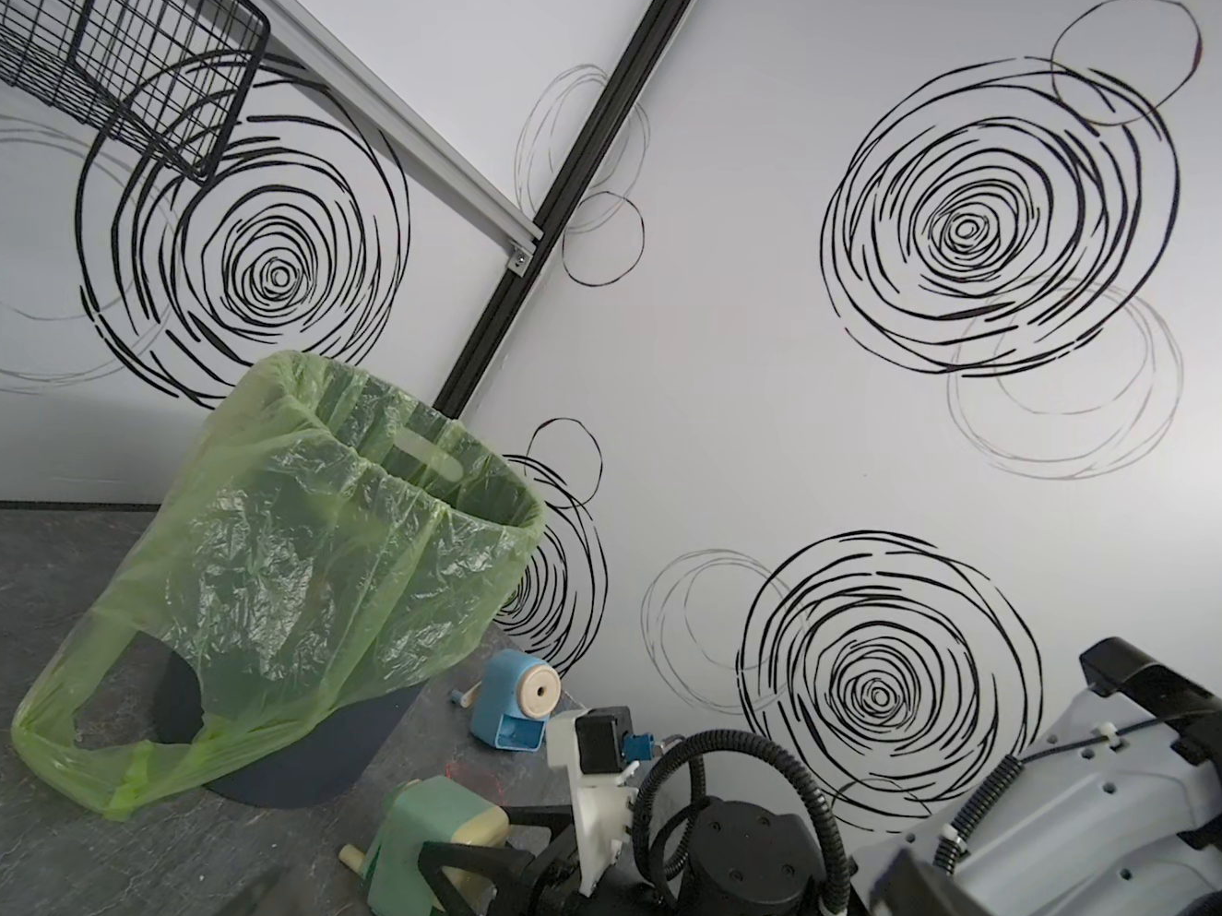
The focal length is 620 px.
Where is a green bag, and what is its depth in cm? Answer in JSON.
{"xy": [326, 566], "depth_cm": 32.2}
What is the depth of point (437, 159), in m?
0.633
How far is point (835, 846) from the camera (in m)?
0.291
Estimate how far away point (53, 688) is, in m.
0.338
